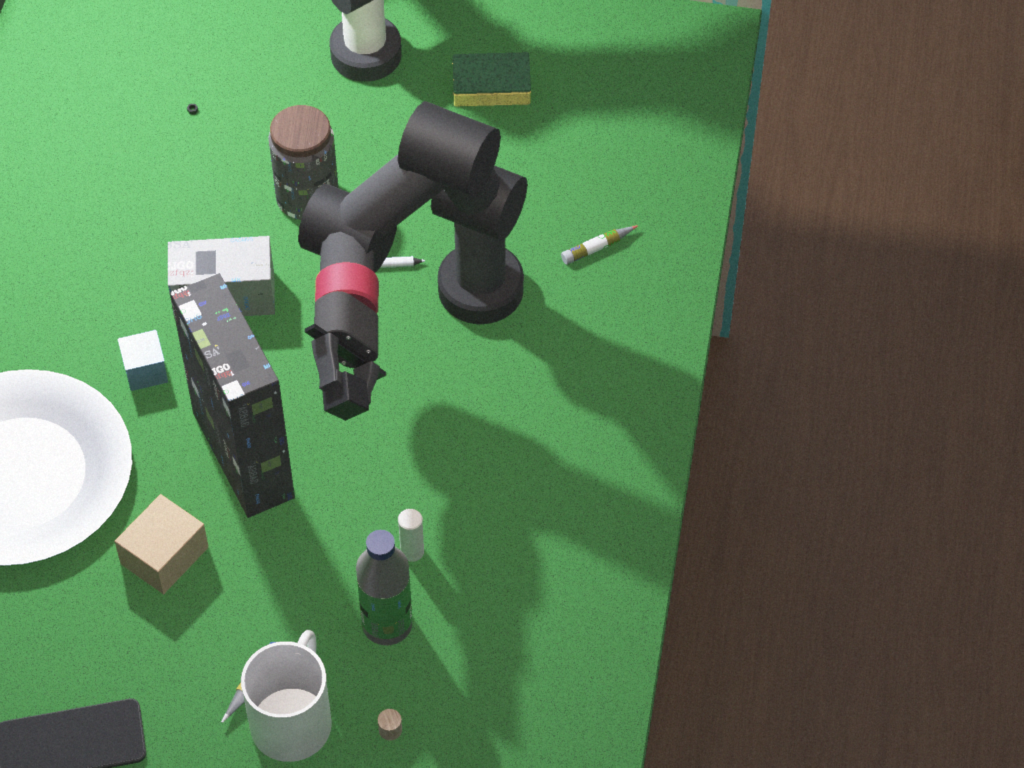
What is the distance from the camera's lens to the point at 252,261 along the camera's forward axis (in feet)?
9.792

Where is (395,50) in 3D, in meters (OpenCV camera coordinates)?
(-0.149, -0.427, 3.221)

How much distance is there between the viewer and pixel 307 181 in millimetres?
3040

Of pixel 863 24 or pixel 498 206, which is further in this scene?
pixel 863 24

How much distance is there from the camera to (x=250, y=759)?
8.872 ft

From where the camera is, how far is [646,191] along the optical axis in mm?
3136

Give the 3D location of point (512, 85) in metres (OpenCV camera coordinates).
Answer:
(0.001, -0.379, 3.192)

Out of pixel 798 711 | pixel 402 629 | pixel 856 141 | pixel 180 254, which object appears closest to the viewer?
pixel 402 629

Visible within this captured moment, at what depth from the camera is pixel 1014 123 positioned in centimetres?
416.9

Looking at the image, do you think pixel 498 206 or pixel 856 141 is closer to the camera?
pixel 498 206

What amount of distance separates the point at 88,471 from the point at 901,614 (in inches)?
51.86

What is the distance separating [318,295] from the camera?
276.9 cm

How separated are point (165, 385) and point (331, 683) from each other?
1.463 feet

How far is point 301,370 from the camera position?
2985 mm

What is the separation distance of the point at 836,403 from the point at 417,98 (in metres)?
0.974

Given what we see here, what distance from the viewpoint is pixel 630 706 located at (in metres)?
2.739

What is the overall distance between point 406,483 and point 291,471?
0.142 m
